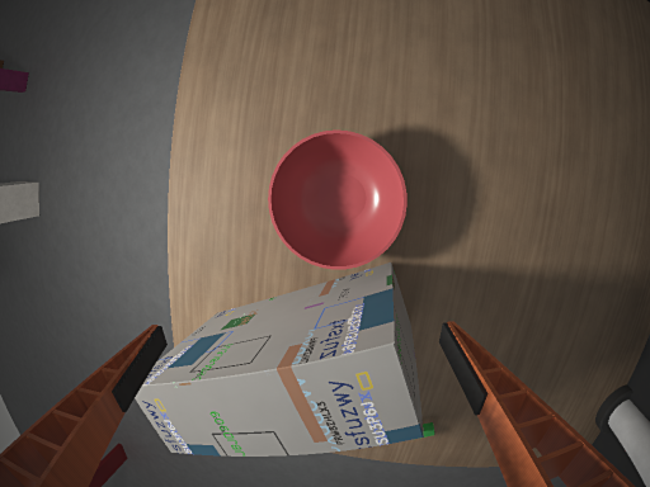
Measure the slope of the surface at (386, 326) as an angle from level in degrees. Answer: 90
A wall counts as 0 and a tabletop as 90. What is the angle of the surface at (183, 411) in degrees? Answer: 90
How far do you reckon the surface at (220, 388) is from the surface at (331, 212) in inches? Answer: 8.2
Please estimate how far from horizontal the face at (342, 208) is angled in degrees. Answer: 0
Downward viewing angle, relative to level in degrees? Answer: 74
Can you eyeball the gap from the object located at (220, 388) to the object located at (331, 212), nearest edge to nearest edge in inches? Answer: 0.7
